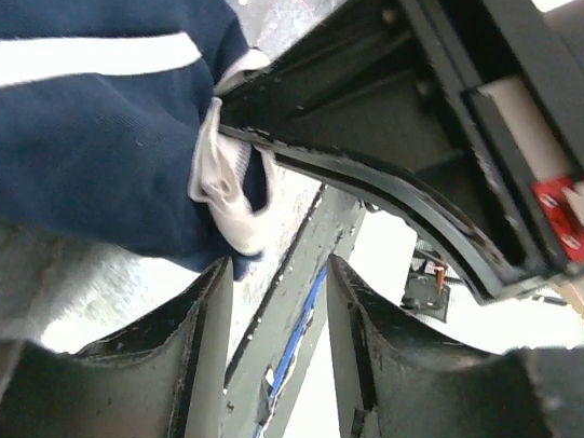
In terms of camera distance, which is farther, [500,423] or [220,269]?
[220,269]

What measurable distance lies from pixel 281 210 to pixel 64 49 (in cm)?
17.1

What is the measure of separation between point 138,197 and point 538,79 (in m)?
0.11

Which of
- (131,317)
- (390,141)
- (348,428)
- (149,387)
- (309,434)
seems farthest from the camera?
(309,434)

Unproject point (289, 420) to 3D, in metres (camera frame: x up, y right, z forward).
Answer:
(-0.151, -0.002, 0.318)

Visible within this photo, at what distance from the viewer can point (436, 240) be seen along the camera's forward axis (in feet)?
0.43

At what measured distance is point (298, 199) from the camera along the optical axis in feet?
0.91

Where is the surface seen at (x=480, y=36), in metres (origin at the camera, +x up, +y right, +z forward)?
(0.048, 0.050, 0.111)

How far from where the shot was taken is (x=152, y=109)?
0.12 metres

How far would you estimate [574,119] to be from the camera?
3.64 inches

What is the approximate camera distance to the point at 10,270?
4.06 inches

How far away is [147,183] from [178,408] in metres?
0.07

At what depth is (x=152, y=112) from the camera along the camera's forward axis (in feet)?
0.40

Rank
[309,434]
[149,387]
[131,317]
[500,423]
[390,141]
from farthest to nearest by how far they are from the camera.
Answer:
[309,434] > [131,317] > [390,141] > [149,387] > [500,423]

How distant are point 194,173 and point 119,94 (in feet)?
0.12

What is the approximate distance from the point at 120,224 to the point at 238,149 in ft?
0.16

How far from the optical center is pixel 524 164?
99 millimetres

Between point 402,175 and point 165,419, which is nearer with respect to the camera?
point 165,419

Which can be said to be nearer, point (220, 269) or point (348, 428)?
point (348, 428)

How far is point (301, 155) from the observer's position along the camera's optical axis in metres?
0.14

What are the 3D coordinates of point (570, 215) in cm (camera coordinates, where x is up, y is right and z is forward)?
(0.1, 6.1, 9.3)

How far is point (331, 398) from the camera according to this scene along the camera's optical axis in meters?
0.44

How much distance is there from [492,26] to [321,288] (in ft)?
0.85
